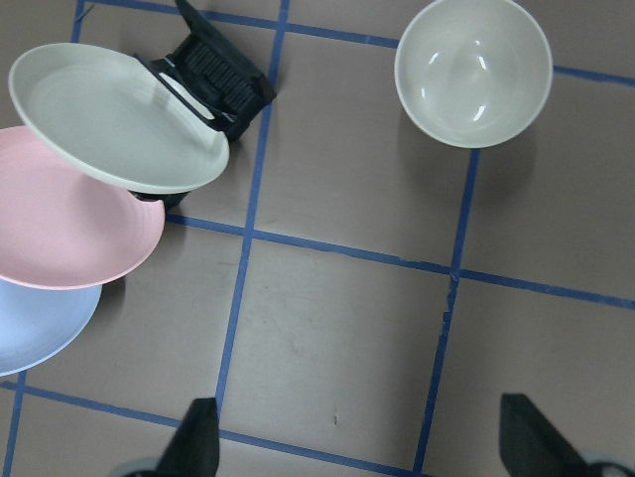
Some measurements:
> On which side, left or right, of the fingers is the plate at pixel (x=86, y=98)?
Left!
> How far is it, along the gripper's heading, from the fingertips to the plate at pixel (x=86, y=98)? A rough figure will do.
The plate at pixel (x=86, y=98) is 12 in ahead.
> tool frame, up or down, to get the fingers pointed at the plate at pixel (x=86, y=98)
Move up.
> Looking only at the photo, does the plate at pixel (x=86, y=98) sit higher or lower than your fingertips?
The plate at pixel (x=86, y=98) is higher in the photo.
